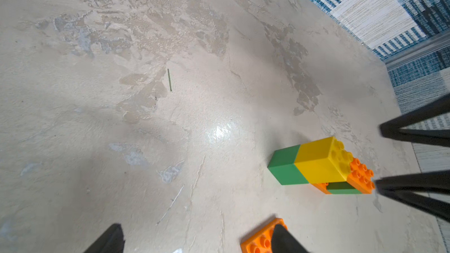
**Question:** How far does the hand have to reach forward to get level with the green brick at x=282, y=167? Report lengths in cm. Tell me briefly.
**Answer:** About 12.3 cm along the axis.

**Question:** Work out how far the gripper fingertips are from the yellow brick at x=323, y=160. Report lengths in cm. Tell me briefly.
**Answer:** roughly 16.0 cm

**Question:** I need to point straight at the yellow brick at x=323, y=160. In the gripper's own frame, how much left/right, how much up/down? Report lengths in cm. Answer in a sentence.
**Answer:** The gripper should go 12.7 cm to the right and 2.7 cm down.

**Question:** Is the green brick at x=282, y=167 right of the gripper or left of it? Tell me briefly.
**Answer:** Right.

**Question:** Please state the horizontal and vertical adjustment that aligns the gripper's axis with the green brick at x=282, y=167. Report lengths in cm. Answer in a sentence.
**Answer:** The alignment correction needed for the green brick at x=282, y=167 in the gripper's frame is 10.1 cm to the right and 5.8 cm down.

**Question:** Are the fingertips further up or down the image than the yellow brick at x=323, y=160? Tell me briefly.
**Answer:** In the image, the fingertips appear further down.

